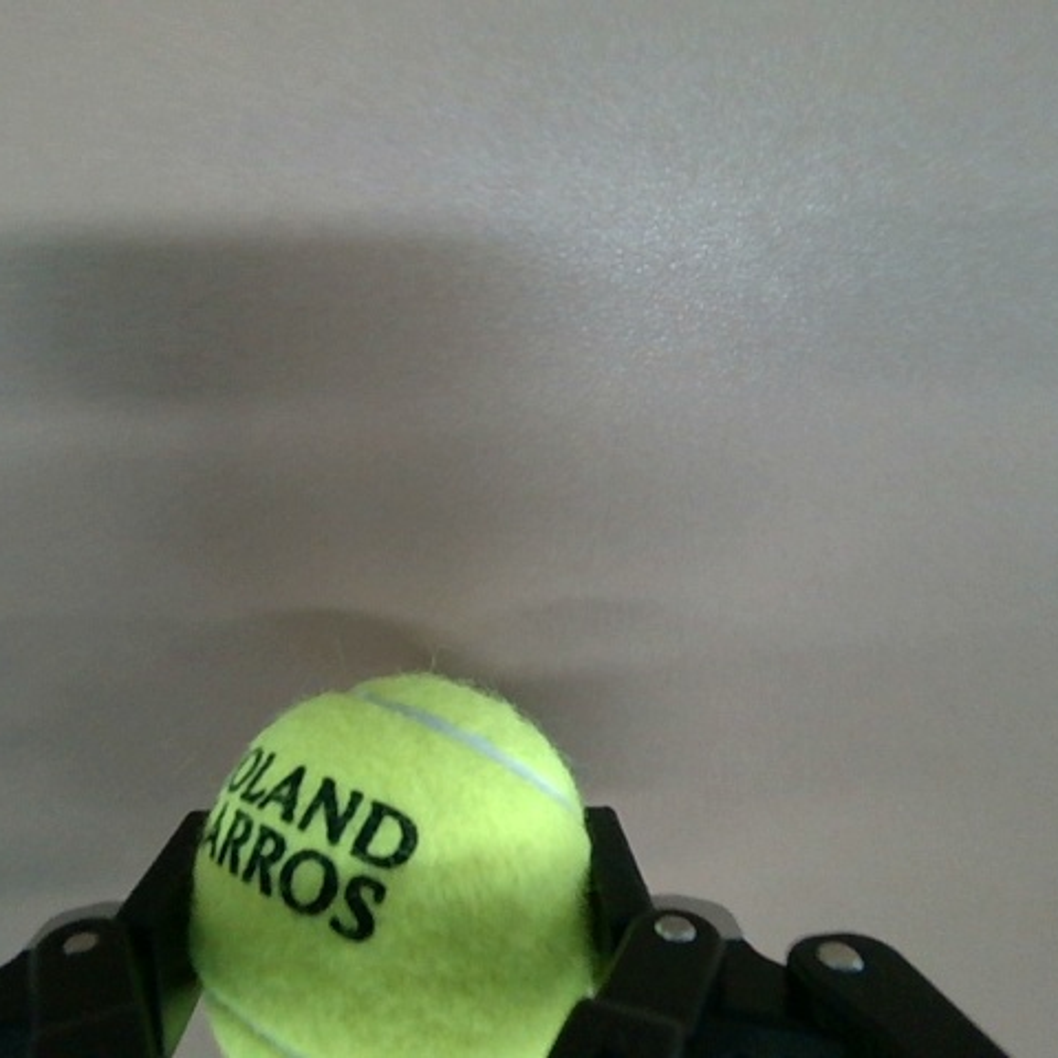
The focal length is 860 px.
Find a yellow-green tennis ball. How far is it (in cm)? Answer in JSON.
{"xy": [391, 876], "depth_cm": 11.4}
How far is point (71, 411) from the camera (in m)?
0.164
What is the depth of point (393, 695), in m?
0.138
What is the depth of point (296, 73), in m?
0.149
